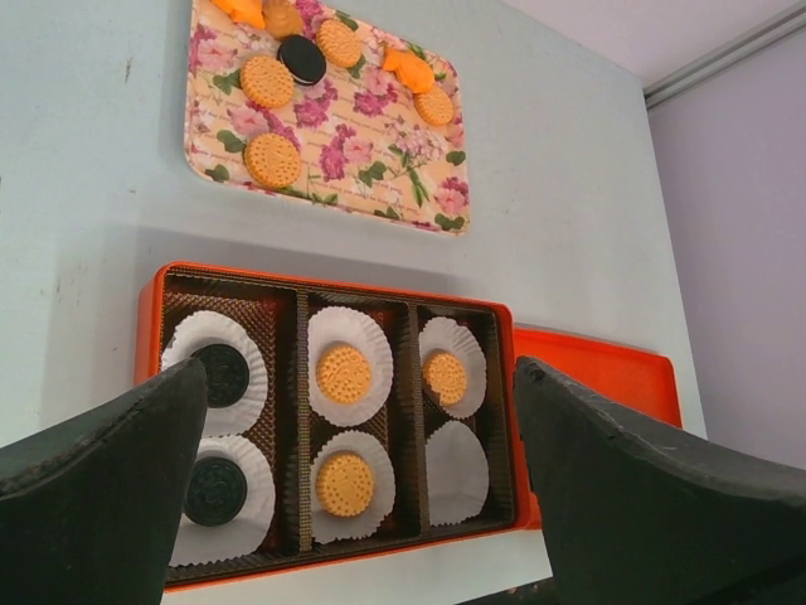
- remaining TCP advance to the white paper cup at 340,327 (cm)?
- Around 19.2 cm
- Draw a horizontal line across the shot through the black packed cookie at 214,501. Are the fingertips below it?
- No
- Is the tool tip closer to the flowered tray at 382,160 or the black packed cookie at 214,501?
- The black packed cookie
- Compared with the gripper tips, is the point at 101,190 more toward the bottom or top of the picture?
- Top
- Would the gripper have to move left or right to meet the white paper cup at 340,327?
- Left
